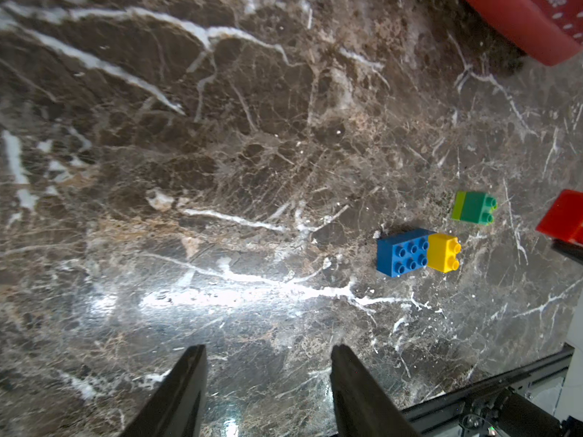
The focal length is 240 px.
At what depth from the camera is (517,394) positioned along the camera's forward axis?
450mm

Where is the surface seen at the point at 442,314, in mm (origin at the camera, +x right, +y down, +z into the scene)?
(196, 118, 342)

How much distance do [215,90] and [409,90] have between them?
184 millimetres

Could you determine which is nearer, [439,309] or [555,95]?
[439,309]

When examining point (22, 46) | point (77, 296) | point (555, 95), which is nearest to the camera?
point (22, 46)

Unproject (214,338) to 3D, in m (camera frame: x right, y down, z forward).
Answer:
(-0.063, 0.090, 0.191)

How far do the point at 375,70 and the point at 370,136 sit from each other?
0.052 metres

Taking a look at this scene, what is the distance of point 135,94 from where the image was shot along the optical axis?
0.138m

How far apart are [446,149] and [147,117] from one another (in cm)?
29.4

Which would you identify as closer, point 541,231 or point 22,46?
point 22,46

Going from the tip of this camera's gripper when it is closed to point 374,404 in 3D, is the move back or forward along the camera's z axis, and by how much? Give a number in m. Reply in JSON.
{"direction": "back", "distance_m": 0.026}

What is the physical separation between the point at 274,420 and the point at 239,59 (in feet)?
0.966

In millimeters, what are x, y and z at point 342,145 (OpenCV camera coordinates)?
(43, -59, 217)

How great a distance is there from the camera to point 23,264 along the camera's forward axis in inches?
4.93

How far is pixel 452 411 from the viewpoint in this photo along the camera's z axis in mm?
403

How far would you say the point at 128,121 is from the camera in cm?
13.9

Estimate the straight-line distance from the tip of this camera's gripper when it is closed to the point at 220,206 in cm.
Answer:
10.8

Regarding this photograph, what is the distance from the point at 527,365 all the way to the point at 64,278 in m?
0.727

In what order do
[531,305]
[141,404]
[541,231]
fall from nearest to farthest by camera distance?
[141,404]
[541,231]
[531,305]

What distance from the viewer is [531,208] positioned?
40.3 cm

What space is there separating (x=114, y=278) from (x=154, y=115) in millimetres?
102

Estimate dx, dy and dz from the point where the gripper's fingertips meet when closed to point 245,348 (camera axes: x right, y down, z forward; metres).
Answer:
(-0.030, 0.053, 0.112)

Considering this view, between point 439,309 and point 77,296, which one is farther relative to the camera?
point 439,309

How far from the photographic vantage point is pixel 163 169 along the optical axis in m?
0.153

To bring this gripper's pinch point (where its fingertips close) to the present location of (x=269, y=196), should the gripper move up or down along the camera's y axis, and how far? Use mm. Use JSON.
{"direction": "up", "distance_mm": 67}

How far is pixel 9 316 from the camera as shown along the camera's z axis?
12.6cm

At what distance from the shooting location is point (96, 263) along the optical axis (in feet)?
0.468
